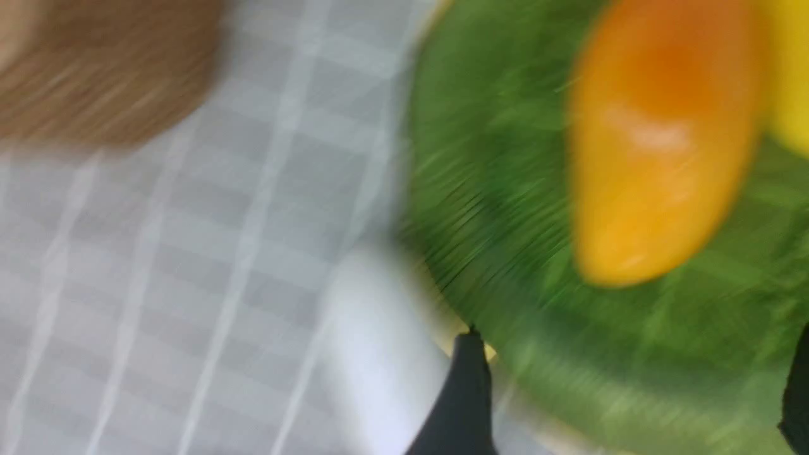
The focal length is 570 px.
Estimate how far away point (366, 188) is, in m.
0.280
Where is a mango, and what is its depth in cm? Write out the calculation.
Location: (656, 139)
Endpoints: (571, 143), (754, 143)
Span in pixels = 754 - 571 = 183 px
Actual span: about 6.5 cm
Depth = focal length * actual span / span in pixels = 570 * 6.5 / 183 = 20.2 cm
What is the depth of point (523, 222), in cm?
26.7
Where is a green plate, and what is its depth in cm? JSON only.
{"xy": [505, 189], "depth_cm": 26.7}
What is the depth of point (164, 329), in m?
0.308
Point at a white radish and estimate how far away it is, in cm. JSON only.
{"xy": [380, 354], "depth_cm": 24.0}
